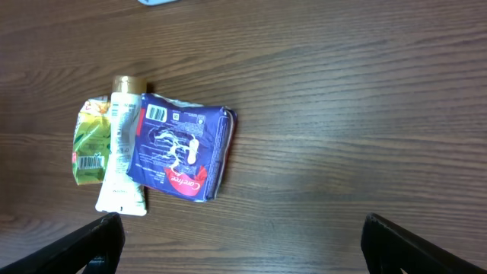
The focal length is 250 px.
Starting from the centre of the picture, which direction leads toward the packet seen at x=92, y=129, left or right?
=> Left.
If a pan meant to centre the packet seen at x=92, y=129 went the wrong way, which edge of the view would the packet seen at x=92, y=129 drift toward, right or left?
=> Left.
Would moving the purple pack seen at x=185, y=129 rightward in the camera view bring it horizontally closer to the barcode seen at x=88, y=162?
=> No.
